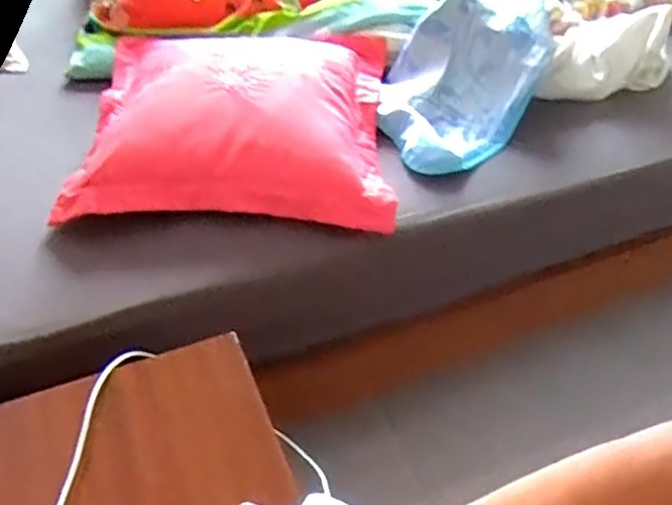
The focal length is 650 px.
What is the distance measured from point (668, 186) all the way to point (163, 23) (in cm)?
96.9

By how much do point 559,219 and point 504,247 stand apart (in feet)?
0.342

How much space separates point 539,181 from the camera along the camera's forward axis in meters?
1.069

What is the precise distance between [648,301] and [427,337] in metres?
0.532

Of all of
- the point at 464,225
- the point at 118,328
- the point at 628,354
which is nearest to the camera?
the point at 118,328

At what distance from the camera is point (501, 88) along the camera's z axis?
112.2cm

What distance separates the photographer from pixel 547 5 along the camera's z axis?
1.202 meters

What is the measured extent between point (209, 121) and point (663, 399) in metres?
1.279

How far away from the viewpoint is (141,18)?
1.202 m

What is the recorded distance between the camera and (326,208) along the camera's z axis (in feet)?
2.979

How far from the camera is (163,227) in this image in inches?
38.01

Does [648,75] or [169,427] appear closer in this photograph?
[169,427]

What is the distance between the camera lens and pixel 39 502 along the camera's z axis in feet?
2.147

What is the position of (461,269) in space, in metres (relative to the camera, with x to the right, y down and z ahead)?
(0.226, 0.030, 1.161)

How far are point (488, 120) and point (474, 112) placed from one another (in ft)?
0.155

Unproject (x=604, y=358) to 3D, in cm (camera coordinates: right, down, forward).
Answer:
(61.1, 24.0, 146.7)

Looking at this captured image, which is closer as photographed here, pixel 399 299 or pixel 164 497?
pixel 164 497

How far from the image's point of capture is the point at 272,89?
3.126 ft

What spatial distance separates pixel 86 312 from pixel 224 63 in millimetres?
427

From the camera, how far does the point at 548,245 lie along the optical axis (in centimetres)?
116.4

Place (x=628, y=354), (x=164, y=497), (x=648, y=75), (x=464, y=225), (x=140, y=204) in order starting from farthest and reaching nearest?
(x=628, y=354), (x=648, y=75), (x=464, y=225), (x=140, y=204), (x=164, y=497)

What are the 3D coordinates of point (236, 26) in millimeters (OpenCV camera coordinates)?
(-186, -421, 1205)

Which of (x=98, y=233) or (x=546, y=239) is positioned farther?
(x=546, y=239)
